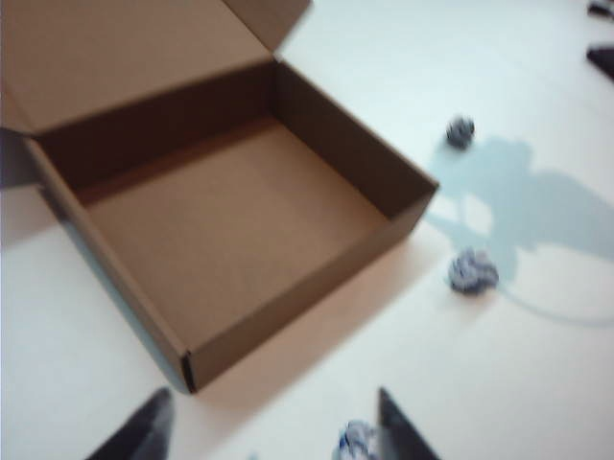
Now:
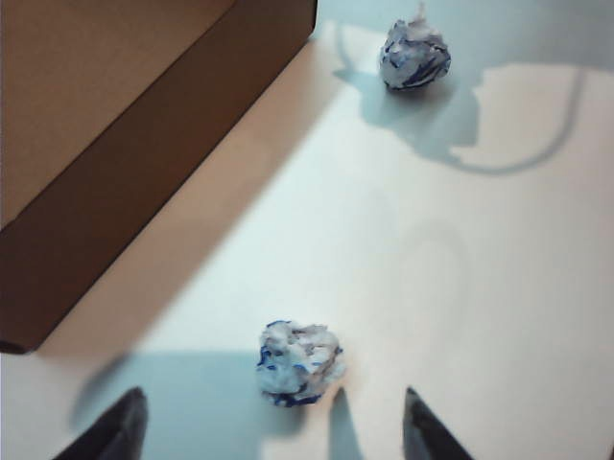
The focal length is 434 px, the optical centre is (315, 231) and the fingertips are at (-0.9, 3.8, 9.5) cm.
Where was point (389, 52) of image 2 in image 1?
[460, 264]
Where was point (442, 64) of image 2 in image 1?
[494, 283]
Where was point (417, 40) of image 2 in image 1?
[480, 265]
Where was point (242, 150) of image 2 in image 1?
[345, 302]
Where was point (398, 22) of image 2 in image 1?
[469, 248]
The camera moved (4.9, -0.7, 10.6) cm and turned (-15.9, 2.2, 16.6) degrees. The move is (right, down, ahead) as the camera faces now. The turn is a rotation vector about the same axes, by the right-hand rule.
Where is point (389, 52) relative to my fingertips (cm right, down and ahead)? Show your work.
Same point in image 1: (460, 264)
Lens distortion: small
Corrected for the turn = (460, 264) rotated by (15.9, -2.2, -16.6) degrees = (432, 103)
Disparity in y = 103 - 52 = 51 px
Pixels from centre = 103 - 231 = -128 px
Depth = (focal length * move down - pixels from centre * move ahead) / disparity = (434 * (-0.7) - (-128) * 10.6) / 51 = (-303.8 - (-1356.8)) / 51 = 1053 / 51 = 20.6 cm
Right of the camera = (x - centre x) * depth / focal length = (389 - 315) * 20.6 / 434 = 3.5 cm
Down from the camera = (y - centre y) * depth / focal length = (52 - 231) * 20.6 / 434 = -8.5 cm
From the fingertips = (right, down, depth) - fingertips = (3.5, -8.5, 20.6) - (-0.9, 3.8, 9.5) = (4.4, -12.3, 11.1) cm
Would closing now pinch that exact spot? no
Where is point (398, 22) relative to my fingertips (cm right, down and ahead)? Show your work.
Same point in image 1: (469, 248)
Lens distortion: small
Corrected for the turn = (469, 248) rotated by (15.9, -2.2, -16.6) degrees = (437, 83)
Disparity in y = 83 - 22 = 61 px
Pixels from centre = 83 - 231 = -148 px
Depth = (focal length * move down - pixels from centre * move ahead) / disparity = (434 * (-0.7) - (-148) * 10.6) / 61 = (-303.8 - (-1568.8)) / 61 = 1265 / 61 = 20.7 cm
Right of the camera = (x - centre x) * depth / focal length = (398 - 315) * 20.7 / 434 = 4.0 cm
Down from the camera = (y - centre y) * depth / focal length = (22 - 231) * 20.7 / 434 = -10.0 cm
From the fingertips = (right, down, depth) - fingertips = (4.0, -10.0, 20.7) - (-0.9, 3.8, 9.5) = (4.9, -13.8, 11.2) cm
Would closing now pinch that exact spot? no
